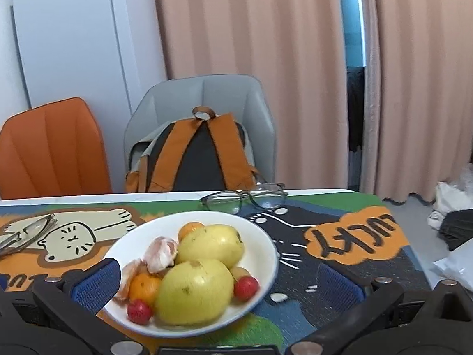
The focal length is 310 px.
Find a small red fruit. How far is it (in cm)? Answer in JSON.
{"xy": [246, 288], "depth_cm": 28.8}
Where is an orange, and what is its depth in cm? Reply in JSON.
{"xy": [143, 288], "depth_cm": 29.4}
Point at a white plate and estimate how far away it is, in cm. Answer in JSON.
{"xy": [260, 258], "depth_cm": 33.3}
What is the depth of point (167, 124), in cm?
88.2
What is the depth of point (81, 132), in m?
1.04
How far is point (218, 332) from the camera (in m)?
0.28
